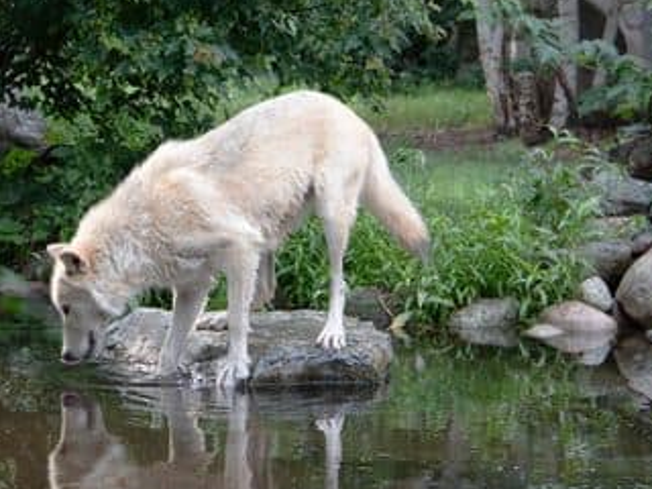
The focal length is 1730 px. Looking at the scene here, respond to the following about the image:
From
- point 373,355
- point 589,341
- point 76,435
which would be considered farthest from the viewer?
point 589,341

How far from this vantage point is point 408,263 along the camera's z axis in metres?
14.4

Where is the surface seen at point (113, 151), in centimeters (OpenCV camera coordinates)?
(-182, -79, 1472)

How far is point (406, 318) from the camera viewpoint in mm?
13829

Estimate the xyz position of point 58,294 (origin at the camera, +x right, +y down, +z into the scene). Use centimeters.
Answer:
(-166, 31, 1064)

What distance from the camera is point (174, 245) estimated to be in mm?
10735

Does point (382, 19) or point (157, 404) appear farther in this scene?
point (382, 19)

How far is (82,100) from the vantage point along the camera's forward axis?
50.7 feet

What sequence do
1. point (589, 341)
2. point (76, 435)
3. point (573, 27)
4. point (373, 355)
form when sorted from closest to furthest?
1. point (76, 435)
2. point (373, 355)
3. point (589, 341)
4. point (573, 27)

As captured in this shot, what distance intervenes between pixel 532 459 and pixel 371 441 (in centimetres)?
92

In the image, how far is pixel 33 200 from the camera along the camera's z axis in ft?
48.9

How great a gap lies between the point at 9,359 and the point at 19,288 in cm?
932

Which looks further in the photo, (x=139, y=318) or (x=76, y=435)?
(x=139, y=318)

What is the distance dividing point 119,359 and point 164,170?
5.18 ft

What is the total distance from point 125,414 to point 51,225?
4702 millimetres

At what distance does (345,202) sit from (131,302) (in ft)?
5.56

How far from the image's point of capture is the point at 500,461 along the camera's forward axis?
8901 mm

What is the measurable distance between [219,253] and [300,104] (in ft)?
4.61

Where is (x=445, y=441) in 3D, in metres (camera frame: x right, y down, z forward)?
(0.65, 1.07, 9.42)

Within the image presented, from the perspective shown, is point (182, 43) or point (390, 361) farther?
point (182, 43)

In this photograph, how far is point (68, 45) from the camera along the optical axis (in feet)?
47.8

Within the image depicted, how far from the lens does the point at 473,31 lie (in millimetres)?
27606

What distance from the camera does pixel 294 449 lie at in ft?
30.0
